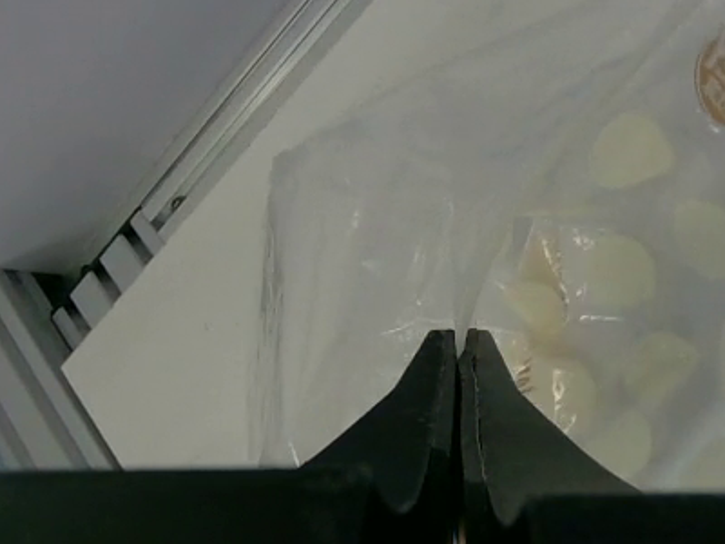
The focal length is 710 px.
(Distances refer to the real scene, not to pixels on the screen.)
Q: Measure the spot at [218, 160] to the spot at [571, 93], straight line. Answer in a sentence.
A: Measured point to point, the spot at [218, 160] and the spot at [571, 93] are 0.194m apart.
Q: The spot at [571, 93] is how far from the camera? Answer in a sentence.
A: Relative to the camera, the spot at [571, 93] sits at a depth of 0.281m.
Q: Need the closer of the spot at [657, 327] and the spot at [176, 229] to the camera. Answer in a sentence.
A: Of the spot at [657, 327] and the spot at [176, 229], nearest the camera position is the spot at [657, 327].
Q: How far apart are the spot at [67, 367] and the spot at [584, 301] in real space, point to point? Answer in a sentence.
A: Measured in 3D, the distance from the spot at [67, 367] to the spot at [584, 301] is 0.286m.
